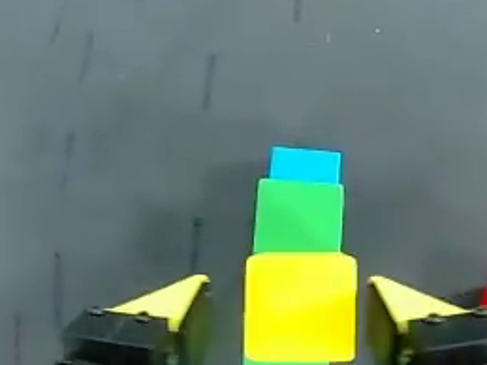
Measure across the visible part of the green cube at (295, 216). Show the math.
Real span ≈ 2.9 cm
Opposite edges: (256, 216), (341, 216)
Span in pixels = 341 − 256 = 85 px
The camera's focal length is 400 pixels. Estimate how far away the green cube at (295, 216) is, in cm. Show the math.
Depth = focal length × real span ÷ span in pixels = 400 × 2.9 ÷ 85 = 13.6 cm
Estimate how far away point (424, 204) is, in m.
0.191
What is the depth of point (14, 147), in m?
0.210
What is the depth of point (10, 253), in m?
0.192
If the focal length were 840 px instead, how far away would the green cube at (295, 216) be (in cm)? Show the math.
Depth = focal length × real span ÷ span in pixels = 840 × 2.9 ÷ 85 = 28.7 cm
